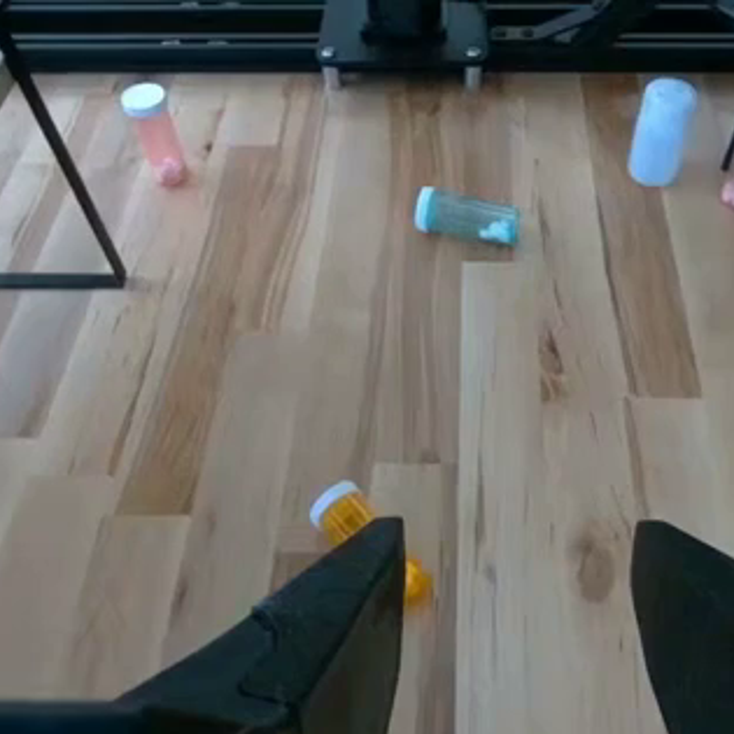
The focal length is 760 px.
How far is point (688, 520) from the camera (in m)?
0.36
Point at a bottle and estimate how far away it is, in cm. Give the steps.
Position in the image: (145, 101)
Endpoints: (140, 85), (167, 184)
Span in the image = sqrt((167 - 140)**2 + (184 - 85)**2) = 103 px
True span ~ 6.1 cm
Depth = focal length * true span / span in the image = 760 * 6.1 / 103 = 45.0 cm
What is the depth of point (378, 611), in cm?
8.1
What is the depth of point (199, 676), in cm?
6.2
